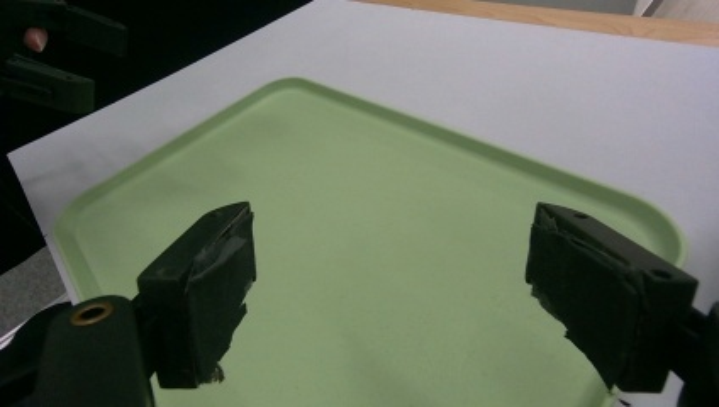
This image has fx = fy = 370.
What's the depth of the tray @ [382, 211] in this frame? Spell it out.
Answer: Twenty-six centimetres.
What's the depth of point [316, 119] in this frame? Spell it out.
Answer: Thirty-five centimetres.
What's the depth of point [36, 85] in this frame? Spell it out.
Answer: Twenty-one centimetres.
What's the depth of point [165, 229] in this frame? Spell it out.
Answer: Twenty-nine centimetres.
